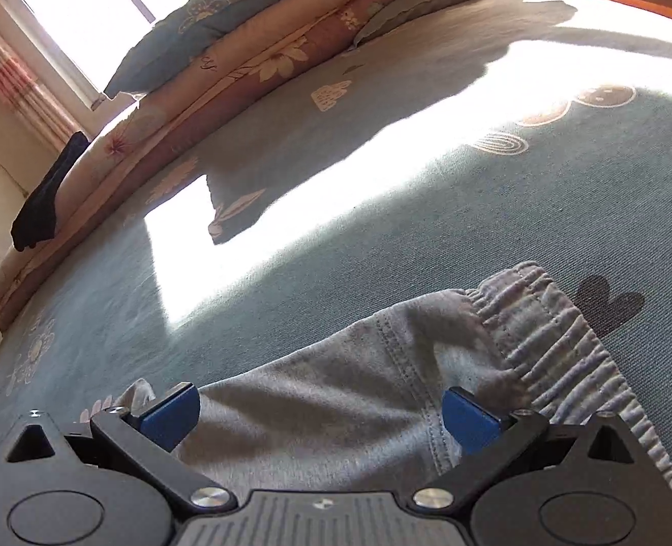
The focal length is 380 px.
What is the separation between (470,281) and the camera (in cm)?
20.6

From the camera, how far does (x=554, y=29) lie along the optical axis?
379 millimetres

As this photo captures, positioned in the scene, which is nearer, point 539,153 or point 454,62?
point 539,153

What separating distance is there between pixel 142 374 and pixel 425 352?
29.0cm

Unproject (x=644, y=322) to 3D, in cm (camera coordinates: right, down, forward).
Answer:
(14.6, 2.0, 13.3)

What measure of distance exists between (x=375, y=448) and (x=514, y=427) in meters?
0.091

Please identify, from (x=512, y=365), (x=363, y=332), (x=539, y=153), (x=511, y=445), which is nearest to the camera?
(x=511, y=445)

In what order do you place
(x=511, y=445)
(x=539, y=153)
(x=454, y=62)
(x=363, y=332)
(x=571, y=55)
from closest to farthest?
1. (x=511, y=445)
2. (x=363, y=332)
3. (x=539, y=153)
4. (x=571, y=55)
5. (x=454, y=62)

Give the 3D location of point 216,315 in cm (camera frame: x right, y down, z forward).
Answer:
(-10.4, 3.7, 31.8)

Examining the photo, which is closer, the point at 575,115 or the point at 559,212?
the point at 559,212

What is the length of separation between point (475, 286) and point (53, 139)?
9.474 feet

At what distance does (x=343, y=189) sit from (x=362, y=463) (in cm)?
25.1

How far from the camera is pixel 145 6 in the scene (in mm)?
1821

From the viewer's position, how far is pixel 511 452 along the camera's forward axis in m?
0.067

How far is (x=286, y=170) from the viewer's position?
17.51 inches

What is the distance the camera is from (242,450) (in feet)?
0.637

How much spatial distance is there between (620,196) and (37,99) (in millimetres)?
2965

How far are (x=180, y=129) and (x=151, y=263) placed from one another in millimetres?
536

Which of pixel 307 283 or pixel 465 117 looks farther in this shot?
pixel 465 117

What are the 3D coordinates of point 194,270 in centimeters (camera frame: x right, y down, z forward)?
(-15.6, -0.4, 40.1)

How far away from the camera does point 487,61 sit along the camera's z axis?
394 mm

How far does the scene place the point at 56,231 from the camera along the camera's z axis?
931 mm

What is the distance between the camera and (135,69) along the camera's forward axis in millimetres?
707
